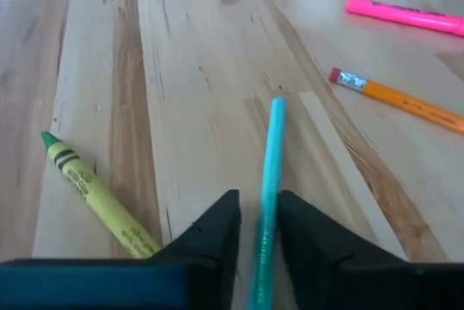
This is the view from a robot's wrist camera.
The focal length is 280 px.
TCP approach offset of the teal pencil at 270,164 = 0.010 meters
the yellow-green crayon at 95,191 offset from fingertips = left: 0.063 meters / up: 0.008 meters / back: 0.003 meters
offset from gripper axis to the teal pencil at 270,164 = right: 0.004 meters / up: 0.014 meters
